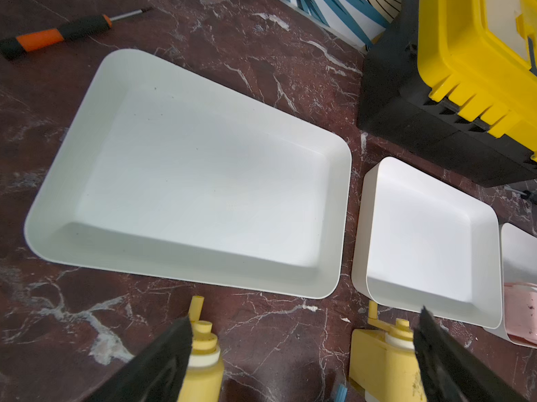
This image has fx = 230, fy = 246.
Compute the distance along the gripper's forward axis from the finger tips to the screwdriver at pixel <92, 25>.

Approximately 22.1 cm

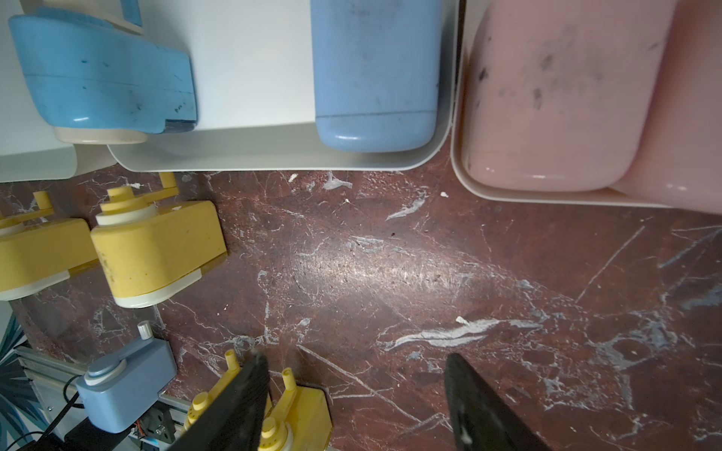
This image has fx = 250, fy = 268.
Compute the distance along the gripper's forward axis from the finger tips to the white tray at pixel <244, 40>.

Approximately 16.5 cm

